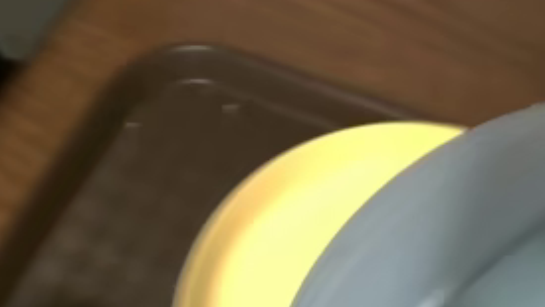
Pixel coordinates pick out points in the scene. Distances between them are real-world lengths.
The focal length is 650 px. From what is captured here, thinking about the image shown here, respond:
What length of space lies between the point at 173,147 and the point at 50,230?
0.235ft

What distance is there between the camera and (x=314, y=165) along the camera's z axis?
28.7 centimetres

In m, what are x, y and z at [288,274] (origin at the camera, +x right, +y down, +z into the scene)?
(0.007, 0.053, 0.276)

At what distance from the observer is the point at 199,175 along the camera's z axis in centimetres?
31.1

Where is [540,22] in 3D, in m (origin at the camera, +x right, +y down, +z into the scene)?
(0.136, -0.066, 0.343)

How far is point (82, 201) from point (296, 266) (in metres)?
0.11

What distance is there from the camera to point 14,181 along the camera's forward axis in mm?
320

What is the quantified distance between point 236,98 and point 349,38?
0.07 metres

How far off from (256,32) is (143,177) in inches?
4.02

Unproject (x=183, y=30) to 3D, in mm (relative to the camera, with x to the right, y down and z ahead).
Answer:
(-49, -66, 360)

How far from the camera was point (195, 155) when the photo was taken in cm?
31.6

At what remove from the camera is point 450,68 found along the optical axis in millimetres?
333

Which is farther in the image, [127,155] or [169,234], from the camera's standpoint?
[127,155]

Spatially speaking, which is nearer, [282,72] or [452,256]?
[452,256]

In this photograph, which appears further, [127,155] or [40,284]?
[127,155]

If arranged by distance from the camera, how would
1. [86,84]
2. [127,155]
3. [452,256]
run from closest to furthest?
1. [452,256]
2. [127,155]
3. [86,84]

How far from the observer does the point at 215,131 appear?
32.1 centimetres

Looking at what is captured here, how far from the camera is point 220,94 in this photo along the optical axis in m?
0.33

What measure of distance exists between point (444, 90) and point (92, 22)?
196 mm

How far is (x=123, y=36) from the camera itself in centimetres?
36.2

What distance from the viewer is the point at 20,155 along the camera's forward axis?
32.7 centimetres

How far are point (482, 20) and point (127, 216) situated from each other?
0.679ft

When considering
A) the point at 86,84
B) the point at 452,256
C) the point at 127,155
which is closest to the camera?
the point at 452,256
